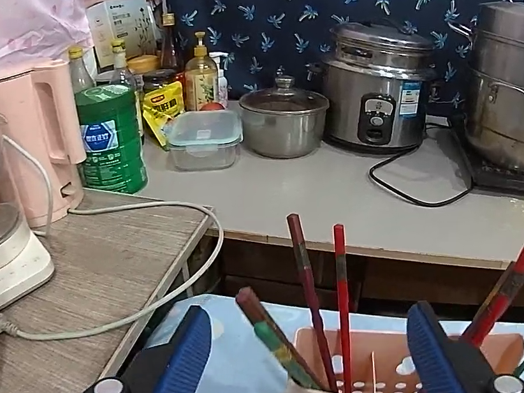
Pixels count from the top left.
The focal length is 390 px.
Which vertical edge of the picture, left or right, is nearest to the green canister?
left
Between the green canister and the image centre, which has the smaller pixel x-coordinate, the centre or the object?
the object
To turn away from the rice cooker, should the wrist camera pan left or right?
left
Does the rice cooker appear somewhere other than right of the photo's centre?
no
